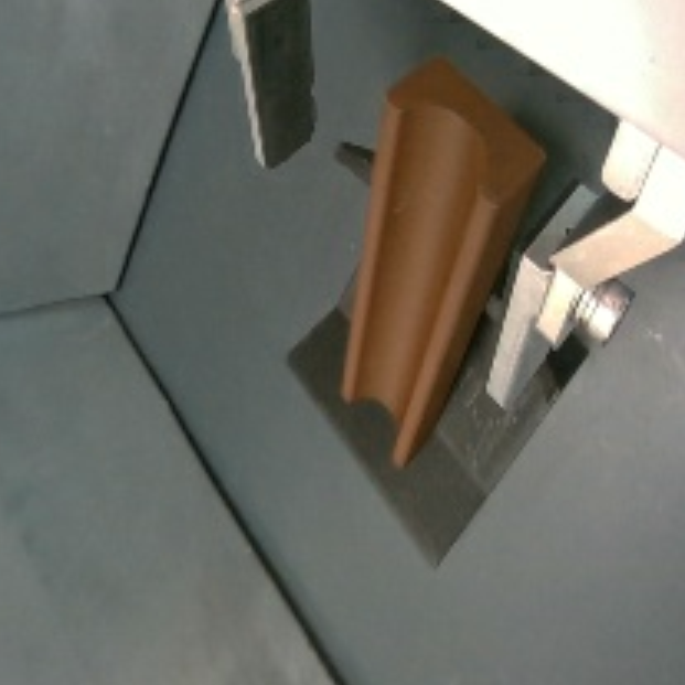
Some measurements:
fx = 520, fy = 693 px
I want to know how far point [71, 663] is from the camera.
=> roughly 34.7 cm
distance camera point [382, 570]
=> roughly 32.1 cm
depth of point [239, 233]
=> roughly 35.9 cm
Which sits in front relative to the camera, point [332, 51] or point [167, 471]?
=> point [332, 51]
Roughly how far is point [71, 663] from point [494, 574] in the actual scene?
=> roughly 27.9 cm
